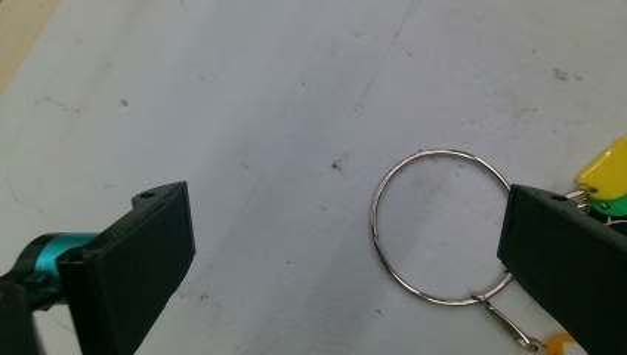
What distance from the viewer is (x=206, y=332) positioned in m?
0.19

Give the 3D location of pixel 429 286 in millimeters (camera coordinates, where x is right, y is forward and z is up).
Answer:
(66, 183, -62)

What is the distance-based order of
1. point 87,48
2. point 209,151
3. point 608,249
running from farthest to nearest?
1. point 87,48
2. point 209,151
3. point 608,249

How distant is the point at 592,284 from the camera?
0.207 feet

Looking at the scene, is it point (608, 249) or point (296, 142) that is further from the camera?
point (296, 142)

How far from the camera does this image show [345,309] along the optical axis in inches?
7.36

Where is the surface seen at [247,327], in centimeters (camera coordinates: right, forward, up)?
(-4.0, 19.2, -9.0)

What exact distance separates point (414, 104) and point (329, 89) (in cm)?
5.5

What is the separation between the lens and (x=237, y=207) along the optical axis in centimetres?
20.4

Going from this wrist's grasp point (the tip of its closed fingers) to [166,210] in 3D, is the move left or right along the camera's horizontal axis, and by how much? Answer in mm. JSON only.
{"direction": "left", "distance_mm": 45}

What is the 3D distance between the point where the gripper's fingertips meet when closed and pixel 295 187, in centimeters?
9.0

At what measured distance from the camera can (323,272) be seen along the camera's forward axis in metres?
0.19

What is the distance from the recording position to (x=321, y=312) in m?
0.19

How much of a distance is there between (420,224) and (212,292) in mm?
133

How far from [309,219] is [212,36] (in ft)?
0.48

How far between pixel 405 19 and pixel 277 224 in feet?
0.51

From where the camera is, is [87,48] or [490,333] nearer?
[490,333]

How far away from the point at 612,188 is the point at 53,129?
35.3 centimetres

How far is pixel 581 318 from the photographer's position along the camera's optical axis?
0.212ft

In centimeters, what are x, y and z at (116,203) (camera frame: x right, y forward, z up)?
(-13.3, 21.4, -1.7)

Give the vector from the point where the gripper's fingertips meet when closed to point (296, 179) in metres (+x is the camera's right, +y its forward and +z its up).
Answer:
(-0.020, 0.089, 0.006)

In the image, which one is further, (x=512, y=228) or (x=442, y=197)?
(x=442, y=197)

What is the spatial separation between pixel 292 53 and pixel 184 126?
8.8 centimetres

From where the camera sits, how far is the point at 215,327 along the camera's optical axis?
194 millimetres

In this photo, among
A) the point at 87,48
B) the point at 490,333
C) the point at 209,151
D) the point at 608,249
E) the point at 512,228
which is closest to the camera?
the point at 608,249

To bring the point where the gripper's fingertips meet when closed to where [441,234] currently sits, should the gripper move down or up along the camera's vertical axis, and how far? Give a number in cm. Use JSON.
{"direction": "down", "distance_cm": 2.6}

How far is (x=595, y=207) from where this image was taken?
0.17m
